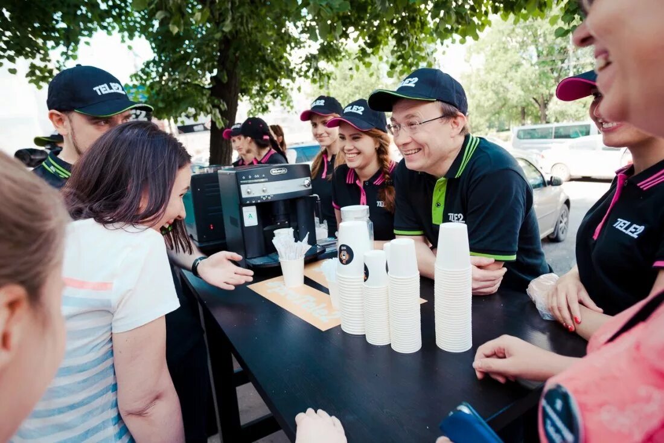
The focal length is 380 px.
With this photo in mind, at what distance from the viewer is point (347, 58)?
621cm

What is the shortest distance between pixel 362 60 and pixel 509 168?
3.86 m

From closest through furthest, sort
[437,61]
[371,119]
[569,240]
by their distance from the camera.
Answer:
[371,119] → [437,61] → [569,240]

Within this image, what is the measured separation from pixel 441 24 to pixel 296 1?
4.49 feet

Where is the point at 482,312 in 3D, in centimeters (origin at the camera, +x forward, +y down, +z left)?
(142, 34, -56)

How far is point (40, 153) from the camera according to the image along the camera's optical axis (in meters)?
4.56

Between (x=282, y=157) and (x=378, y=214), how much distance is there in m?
2.62

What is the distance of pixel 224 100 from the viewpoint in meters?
5.68

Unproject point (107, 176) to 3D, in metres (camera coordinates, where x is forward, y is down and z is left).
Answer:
(1.29, -0.15, 0.76)

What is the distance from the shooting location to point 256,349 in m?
1.29

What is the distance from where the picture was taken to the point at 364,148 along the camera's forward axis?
257 cm

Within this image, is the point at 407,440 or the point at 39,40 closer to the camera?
the point at 407,440

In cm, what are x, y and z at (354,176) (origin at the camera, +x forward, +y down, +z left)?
(277, -33, -16)

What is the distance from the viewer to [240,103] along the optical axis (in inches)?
275

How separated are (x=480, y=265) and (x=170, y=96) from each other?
4752 mm

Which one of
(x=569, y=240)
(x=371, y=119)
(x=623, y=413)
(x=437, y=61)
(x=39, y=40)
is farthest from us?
(x=569, y=240)

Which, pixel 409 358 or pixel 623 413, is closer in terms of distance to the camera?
pixel 623 413

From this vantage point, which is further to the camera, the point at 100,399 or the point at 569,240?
the point at 569,240

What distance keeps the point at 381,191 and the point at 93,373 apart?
75.3 inches

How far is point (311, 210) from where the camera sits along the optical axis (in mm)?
2307

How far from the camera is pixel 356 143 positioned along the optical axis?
2.57m

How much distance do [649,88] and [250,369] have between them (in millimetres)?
1140

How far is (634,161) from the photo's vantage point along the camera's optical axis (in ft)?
4.41
